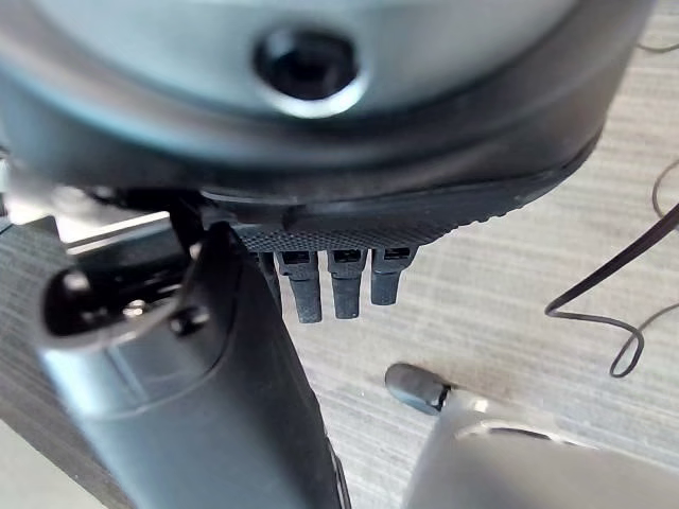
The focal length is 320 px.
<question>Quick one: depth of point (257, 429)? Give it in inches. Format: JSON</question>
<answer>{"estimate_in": 2.5}</answer>
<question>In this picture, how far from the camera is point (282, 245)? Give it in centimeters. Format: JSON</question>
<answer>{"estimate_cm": 8.6}</answer>
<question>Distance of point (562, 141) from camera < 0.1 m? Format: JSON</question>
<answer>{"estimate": true}</answer>
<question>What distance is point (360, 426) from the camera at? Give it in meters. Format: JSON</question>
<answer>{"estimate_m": 0.628}</answer>
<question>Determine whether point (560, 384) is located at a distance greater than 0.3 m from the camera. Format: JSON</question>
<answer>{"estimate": true}</answer>
